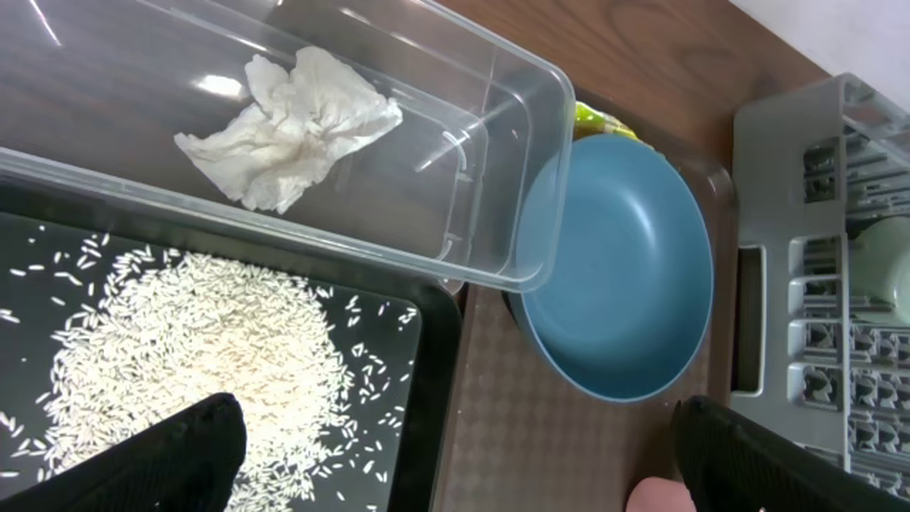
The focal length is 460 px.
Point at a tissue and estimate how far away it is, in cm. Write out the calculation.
Pixel: (320, 114)
Opposite edges: (224, 192), (350, 67)
Size in the image = √((350 - 224)² + (192 - 67)²) = 177 px
Physical size ≈ 10.4 cm
Depth = focal length × physical size / size in the image = 460 × 10.4 / 177 = 27.0 cm
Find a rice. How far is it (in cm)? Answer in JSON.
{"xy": [209, 327], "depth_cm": 25.9}
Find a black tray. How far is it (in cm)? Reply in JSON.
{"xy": [74, 215], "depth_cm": 23.5}
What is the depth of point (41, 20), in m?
0.24
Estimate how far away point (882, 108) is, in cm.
47.9
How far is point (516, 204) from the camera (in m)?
0.28
